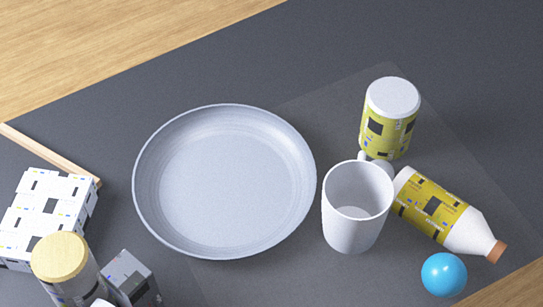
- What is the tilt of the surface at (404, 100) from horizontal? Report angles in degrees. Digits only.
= 0
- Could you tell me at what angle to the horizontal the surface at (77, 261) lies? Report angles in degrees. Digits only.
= 1
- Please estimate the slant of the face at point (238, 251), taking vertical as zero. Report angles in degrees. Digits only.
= 63
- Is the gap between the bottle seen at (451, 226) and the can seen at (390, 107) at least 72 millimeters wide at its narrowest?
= no
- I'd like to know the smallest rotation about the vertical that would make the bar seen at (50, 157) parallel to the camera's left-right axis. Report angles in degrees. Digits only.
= 32
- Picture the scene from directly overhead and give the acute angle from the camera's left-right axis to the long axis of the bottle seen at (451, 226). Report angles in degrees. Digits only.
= 40
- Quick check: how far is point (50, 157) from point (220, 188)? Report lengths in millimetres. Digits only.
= 251
